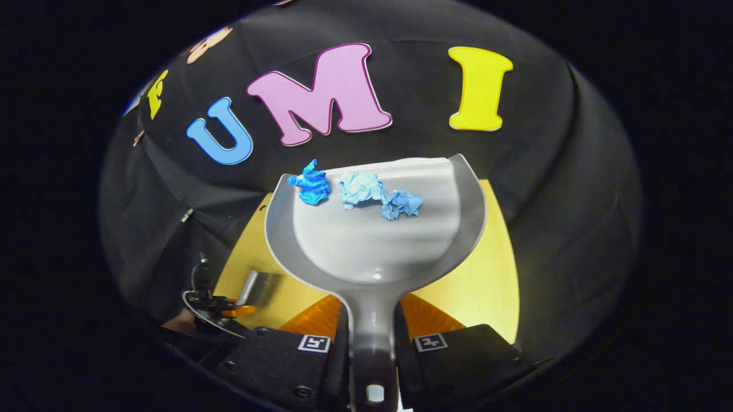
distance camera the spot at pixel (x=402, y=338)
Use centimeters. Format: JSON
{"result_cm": 7.2}

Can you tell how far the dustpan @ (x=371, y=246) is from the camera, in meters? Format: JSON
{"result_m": 0.165}

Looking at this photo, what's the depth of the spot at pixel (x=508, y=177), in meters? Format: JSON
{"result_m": 0.566}

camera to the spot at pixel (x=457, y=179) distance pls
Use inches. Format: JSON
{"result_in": 6.8}

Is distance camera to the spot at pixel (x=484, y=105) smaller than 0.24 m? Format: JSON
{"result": false}

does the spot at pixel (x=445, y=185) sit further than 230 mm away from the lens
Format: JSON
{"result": false}

